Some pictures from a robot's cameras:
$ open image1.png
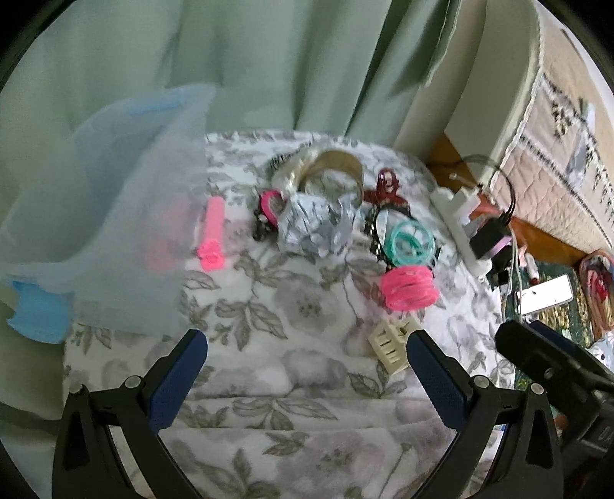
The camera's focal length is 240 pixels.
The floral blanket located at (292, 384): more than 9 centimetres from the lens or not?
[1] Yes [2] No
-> [1] Yes
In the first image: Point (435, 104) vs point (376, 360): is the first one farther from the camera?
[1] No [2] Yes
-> [2] Yes
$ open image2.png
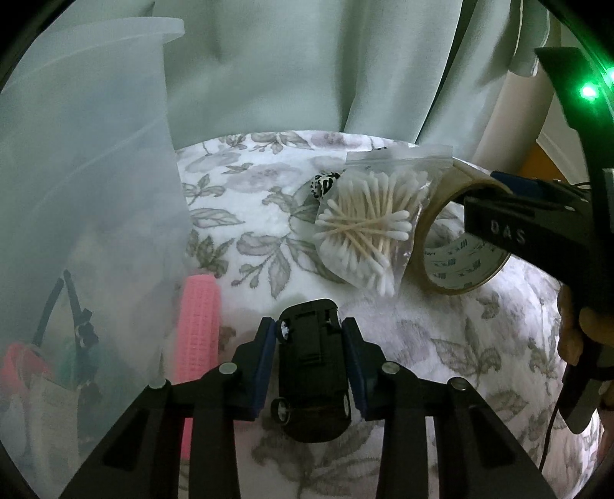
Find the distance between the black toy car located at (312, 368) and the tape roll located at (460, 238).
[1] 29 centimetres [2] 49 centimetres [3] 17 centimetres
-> [3] 17 centimetres
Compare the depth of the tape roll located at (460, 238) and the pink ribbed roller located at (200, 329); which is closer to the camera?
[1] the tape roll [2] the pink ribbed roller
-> [2] the pink ribbed roller
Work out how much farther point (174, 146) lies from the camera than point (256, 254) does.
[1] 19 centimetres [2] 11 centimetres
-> [2] 11 centimetres
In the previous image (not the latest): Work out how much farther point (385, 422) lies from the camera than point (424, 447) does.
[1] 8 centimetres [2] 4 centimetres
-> [2] 4 centimetres
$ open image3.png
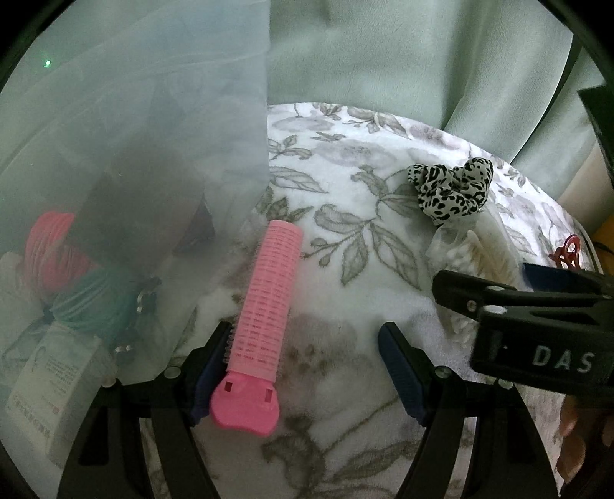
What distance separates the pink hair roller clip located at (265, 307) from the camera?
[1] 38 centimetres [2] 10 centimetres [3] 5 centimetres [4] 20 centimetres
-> [2] 10 centimetres
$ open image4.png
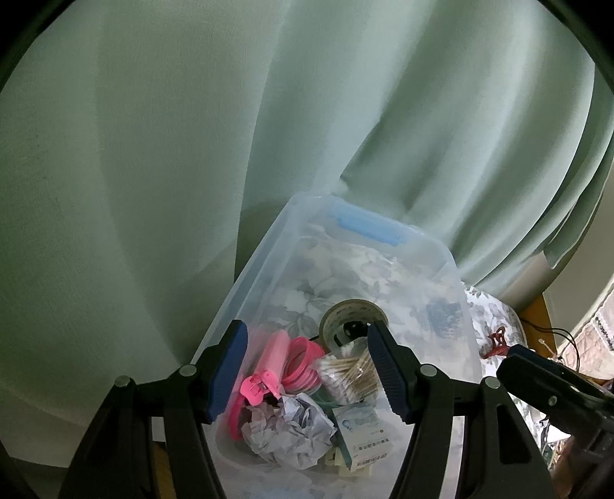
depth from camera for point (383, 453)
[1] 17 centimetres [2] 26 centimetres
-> [1] 17 centimetres
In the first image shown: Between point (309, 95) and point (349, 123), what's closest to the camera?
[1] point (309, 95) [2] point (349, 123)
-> [1] point (309, 95)
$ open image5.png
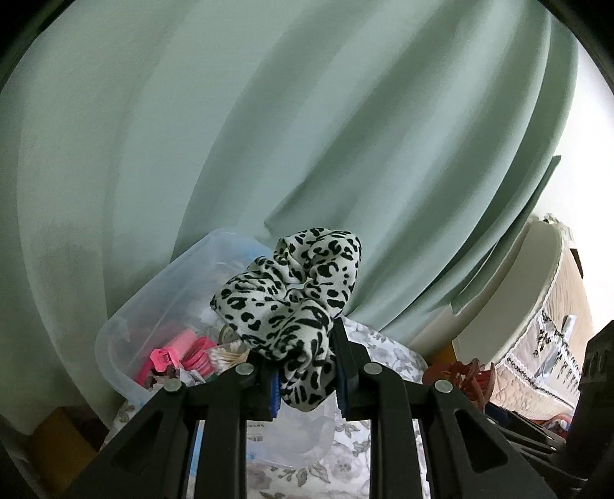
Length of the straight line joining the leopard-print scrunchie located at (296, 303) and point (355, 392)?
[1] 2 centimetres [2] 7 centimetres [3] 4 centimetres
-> [3] 4 centimetres
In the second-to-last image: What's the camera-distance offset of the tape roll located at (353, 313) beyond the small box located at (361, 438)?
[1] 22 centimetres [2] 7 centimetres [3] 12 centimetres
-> [3] 12 centimetres
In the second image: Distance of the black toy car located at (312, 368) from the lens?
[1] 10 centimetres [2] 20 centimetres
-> [1] 10 centimetres
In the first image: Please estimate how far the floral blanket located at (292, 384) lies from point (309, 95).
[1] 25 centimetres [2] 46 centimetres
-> [2] 46 centimetres
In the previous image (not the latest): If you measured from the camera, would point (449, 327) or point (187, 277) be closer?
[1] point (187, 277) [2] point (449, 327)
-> [1] point (187, 277)
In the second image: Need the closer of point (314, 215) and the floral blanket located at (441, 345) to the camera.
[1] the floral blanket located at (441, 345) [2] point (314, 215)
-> [1] the floral blanket located at (441, 345)
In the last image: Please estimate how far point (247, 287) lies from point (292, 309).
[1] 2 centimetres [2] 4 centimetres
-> [1] 2 centimetres
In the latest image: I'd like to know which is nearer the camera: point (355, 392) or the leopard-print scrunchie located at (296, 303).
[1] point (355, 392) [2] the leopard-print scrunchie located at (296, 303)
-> [1] point (355, 392)
